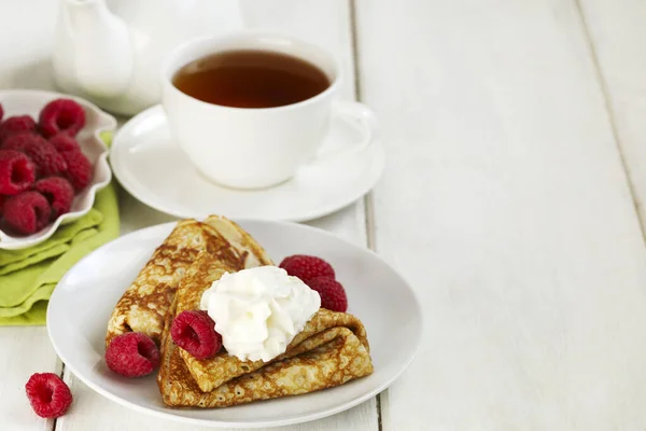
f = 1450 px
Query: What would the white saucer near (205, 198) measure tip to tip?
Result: approx. 14.7 cm
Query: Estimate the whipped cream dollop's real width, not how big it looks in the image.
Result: approx. 4.9 cm
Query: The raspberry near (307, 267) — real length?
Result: approx. 2.6 cm
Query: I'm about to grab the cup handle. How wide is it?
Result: approx. 2.9 cm
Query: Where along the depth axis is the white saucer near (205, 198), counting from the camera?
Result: approx. 80.0 cm
